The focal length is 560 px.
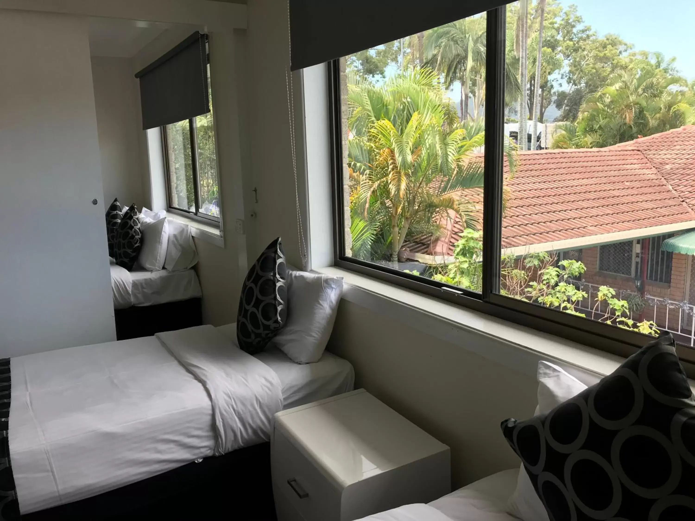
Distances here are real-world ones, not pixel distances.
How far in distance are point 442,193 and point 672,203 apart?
86cm

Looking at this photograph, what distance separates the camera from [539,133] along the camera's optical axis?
163cm

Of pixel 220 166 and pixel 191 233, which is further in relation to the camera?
pixel 191 233

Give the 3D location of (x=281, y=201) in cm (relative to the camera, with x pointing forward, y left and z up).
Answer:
(294, 35, 31)

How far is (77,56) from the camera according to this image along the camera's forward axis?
10.0 feet

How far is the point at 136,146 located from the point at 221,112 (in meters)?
2.34

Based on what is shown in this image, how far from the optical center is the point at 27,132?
298 centimetres

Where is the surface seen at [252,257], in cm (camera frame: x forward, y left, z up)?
(331, 56, 2)

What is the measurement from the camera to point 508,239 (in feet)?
5.93

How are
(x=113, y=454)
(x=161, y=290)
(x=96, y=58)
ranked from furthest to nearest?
(x=96, y=58)
(x=161, y=290)
(x=113, y=454)

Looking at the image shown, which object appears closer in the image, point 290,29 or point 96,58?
point 290,29

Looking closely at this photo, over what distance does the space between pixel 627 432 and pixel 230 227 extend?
2797 mm

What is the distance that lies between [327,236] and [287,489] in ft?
4.10

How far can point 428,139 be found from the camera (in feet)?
6.86

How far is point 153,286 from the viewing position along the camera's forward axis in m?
3.97

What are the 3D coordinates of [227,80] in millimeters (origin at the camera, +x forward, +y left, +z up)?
(3221, 697, 1041)

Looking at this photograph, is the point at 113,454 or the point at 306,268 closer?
the point at 113,454

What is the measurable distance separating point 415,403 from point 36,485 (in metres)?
1.26

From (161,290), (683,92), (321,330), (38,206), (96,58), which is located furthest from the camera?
(96,58)

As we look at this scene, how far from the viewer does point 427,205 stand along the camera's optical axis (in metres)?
2.16

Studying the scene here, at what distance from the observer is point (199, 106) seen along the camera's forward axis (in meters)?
3.57

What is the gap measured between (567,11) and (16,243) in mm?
2877

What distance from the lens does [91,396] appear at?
2.03 metres
